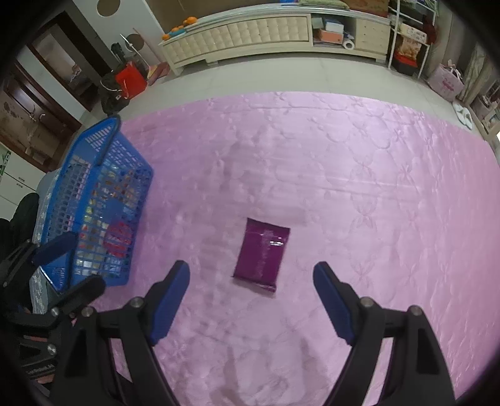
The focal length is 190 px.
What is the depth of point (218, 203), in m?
0.25
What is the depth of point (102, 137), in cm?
23.4
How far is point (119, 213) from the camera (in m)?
0.23
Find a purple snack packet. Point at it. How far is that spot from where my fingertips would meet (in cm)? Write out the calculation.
Where the fingertips would meet: pixel (252, 265), depth ≈ 12.9 cm
Purple snack packet: pixel (261, 254), depth ≈ 21.3 cm
Forward = object depth - fingertip depth = 21.3 - 12.9 = 8.4 cm
Right of the fingertips ≈ 1.1 cm
Down from the fingertips ≈ 1.1 cm
Total distance = sqrt(forward^2 + right^2 + down^2) = sqrt(8.4^2 + 1.1^2 + 1.1^2) = 8.5 cm
